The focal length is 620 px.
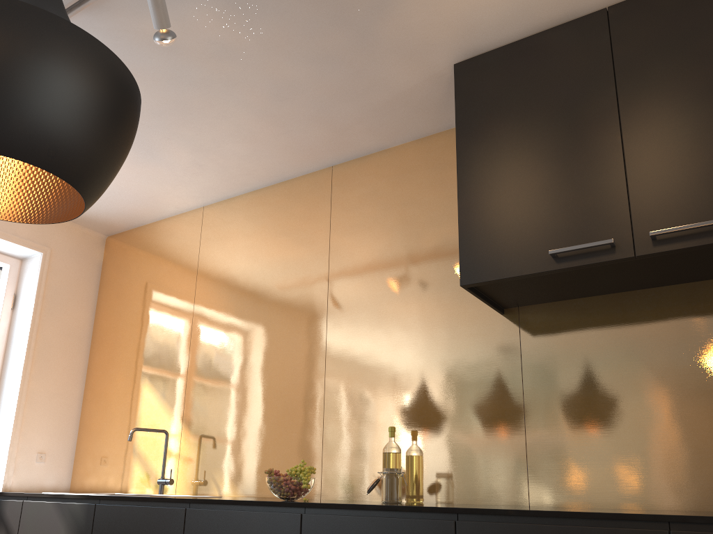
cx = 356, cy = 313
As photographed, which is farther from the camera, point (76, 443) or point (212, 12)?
point (76, 443)

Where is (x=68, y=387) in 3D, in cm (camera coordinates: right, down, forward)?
(-203, 53, 434)

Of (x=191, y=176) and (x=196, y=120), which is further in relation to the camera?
(x=191, y=176)

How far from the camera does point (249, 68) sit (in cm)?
283

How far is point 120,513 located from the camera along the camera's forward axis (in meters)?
2.88

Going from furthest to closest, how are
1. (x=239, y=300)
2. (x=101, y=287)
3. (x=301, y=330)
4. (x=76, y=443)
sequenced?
(x=101, y=287)
(x=76, y=443)
(x=239, y=300)
(x=301, y=330)

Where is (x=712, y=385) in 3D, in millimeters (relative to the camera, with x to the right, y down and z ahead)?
(1340, 273, 2317)

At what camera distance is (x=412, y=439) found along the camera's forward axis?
2935 millimetres

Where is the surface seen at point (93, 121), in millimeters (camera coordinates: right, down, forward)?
(-432, -316, 1011)

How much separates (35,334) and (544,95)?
3540 millimetres

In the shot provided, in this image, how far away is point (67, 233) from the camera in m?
4.50

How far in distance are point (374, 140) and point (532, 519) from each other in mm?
2218

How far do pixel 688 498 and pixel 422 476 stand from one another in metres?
1.10

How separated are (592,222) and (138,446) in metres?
3.09

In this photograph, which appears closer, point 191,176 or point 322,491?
point 322,491

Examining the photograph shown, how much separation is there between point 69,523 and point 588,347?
8.54 ft

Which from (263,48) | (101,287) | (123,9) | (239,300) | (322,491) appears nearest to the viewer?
(123,9)

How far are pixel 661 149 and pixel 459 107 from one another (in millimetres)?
873

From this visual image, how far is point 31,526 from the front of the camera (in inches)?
127

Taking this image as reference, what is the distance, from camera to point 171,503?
274cm

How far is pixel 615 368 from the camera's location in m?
2.52

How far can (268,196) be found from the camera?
3.90 meters

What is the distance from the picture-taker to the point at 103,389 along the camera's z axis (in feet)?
14.2
